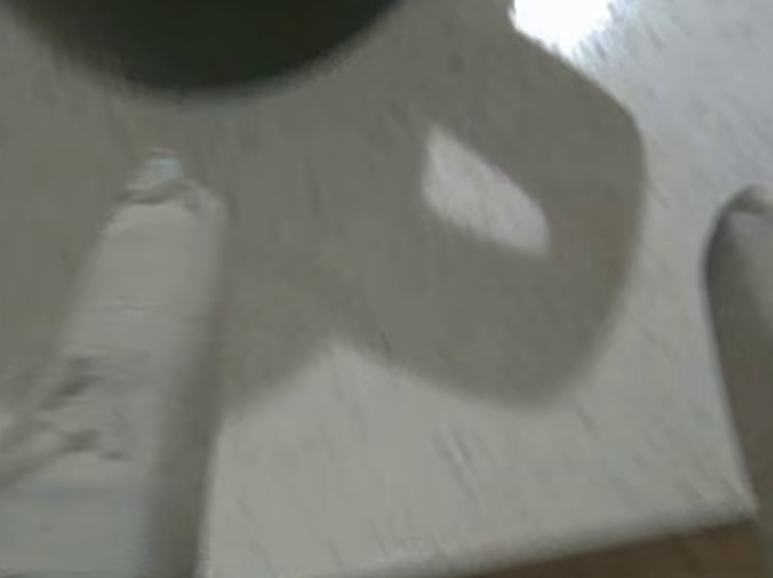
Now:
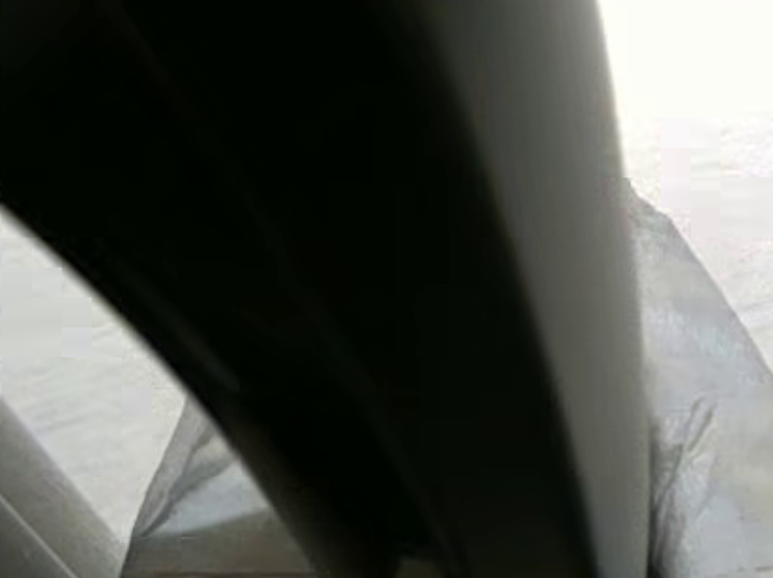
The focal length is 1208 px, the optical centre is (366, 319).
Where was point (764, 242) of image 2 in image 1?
out of view
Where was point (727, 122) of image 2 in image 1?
out of view
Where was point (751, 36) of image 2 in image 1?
out of view
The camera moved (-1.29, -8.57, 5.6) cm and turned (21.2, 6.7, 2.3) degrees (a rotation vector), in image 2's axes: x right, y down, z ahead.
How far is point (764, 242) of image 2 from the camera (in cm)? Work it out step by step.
Match in image 1: out of view, so can't triangulate
Depth by eye ≈ 33.3 cm
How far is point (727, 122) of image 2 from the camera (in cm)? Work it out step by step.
Match in image 1: out of view, so can't triangulate
Depth by eye ≈ 35.1 cm
